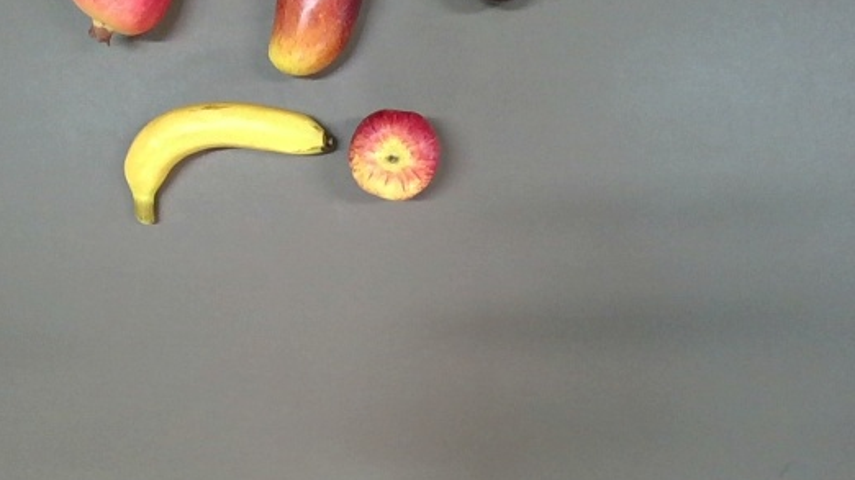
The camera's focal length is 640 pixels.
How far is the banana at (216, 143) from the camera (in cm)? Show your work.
True size ≈ 16.3 cm
Edges: (127, 180), (295, 112)
Size in pixels = √((295 - 127)² + (180 - 112)²) = 181 px
Depth = focal length · true size / size in pixels = 640 · 16.3 / 181 = 57.6 cm
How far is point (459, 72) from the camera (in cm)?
54.4
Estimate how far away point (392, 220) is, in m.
0.58
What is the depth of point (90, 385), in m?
0.64
